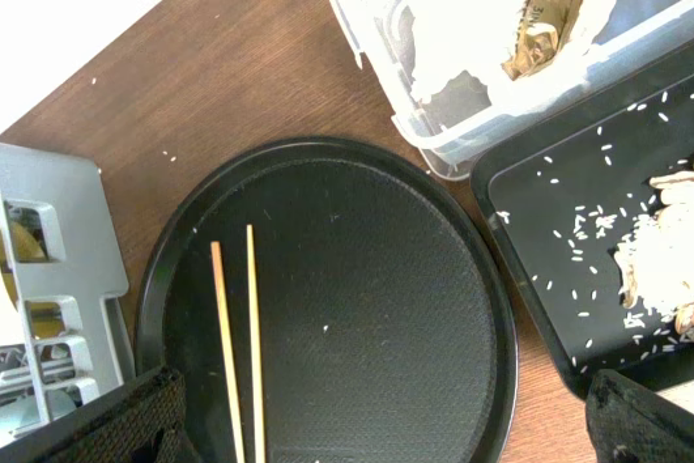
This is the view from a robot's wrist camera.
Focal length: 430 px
Question: How far do I shift left or right to line up with the black tray @ (391, 355)? Give it in cm. Count right as positive.
Answer: 0.5

Question: How far is it, along the gripper's heading, from the fingertips to the black tray @ (391, 355)? Give it in cm.
Answer: 20.7

